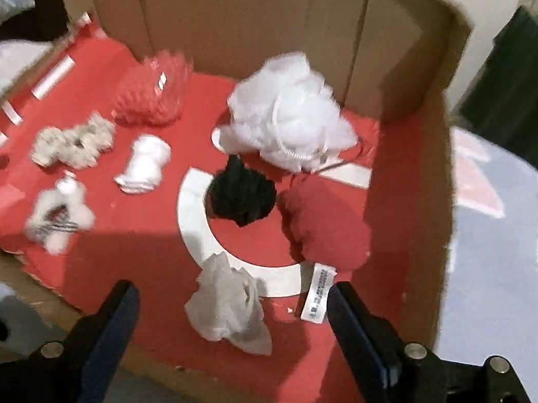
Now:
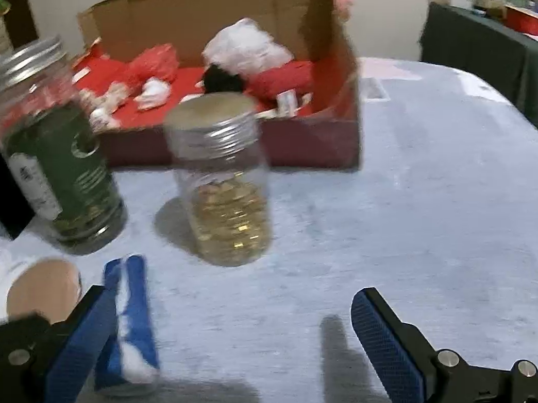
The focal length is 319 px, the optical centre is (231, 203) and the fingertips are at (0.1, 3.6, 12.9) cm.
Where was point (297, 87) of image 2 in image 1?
[341, 268]
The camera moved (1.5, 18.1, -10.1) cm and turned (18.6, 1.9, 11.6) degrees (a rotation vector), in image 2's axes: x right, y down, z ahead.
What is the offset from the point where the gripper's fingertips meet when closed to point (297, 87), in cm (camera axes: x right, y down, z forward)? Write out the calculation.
Same point in image 1: (341, 268)
Lens distortion: small
With the camera's turn undone = (341, 268) rotated by (-18.6, -1.9, -11.6) degrees = (364, 359)
Shift in y = 359 - 87 = 272 px
Pixels from centre = 359 - 203 = 156 px
Depth = (focal length × move down - pixels from centre × move ahead) / shift = (319 × 18.1 - 156 × (-10.1)) / 272 = (5773.9 - (-1575.6)) / 272 = 7349.5 / 272 = 27.0 cm
Right of the camera ≈ 5.9 cm
Down from the camera ≈ -10.5 cm
From the fingertips = (right, down, depth) - fingertips = (5.9, -10.5, 27.0) - (0.1, 3.6, 12.9) = (5.8, -14.1, 14.1) cm
Between the fingers? no
